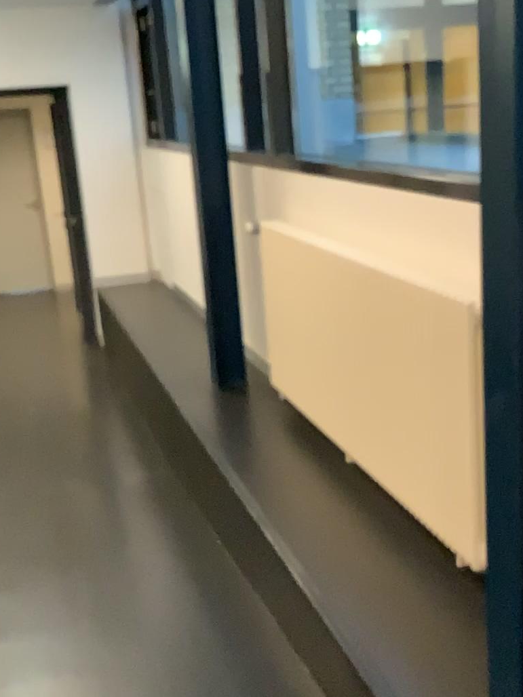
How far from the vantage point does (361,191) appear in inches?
151

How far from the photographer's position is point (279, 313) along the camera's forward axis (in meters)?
4.69

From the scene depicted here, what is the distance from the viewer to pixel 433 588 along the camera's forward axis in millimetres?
3046

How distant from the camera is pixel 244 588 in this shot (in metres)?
3.93

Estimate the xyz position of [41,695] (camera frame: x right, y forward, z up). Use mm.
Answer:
(-650, 3208, -1023)

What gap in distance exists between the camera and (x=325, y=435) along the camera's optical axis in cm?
434

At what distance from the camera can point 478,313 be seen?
2261mm

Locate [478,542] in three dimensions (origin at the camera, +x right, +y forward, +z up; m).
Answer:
(0.53, 2.64, -0.47)

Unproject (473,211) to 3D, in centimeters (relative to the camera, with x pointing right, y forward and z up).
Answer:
(55, 283, 35)

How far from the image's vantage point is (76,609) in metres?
3.89

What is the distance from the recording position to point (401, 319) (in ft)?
10.6

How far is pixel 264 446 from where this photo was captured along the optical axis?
439cm
